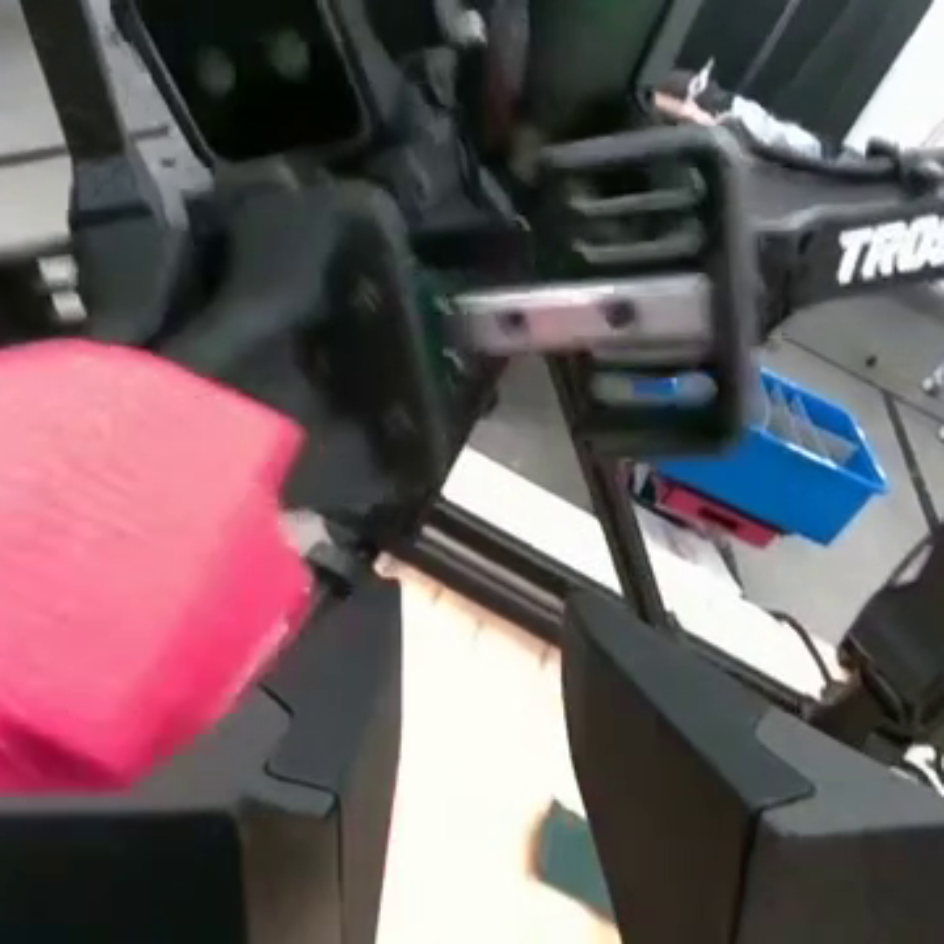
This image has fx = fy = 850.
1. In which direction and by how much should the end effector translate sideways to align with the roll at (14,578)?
Approximately 4.8 centimetres to the left.
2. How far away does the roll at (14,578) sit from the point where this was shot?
The roll at (14,578) sits about 8.0 centimetres away.
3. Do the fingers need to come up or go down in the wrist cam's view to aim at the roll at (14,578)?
Move the hand up.
